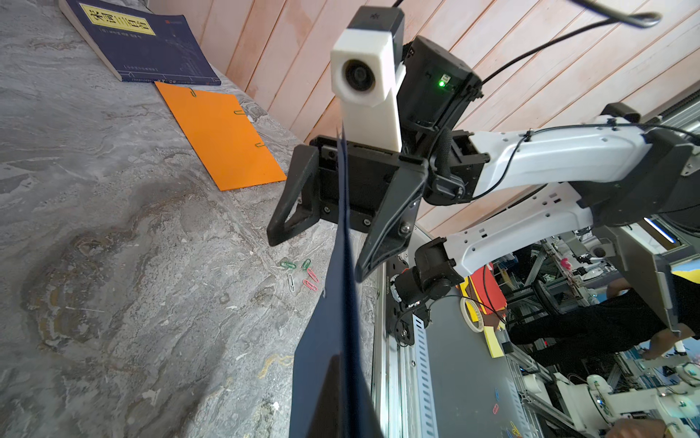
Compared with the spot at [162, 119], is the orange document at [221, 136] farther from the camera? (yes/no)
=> Yes.
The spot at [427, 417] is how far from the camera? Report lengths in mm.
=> 404 mm.
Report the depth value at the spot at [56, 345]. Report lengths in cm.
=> 19.7 cm.
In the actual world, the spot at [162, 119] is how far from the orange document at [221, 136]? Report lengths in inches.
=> 3.4 in.
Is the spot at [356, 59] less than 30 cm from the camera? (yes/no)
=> Yes.
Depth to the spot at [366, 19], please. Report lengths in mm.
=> 147 mm.
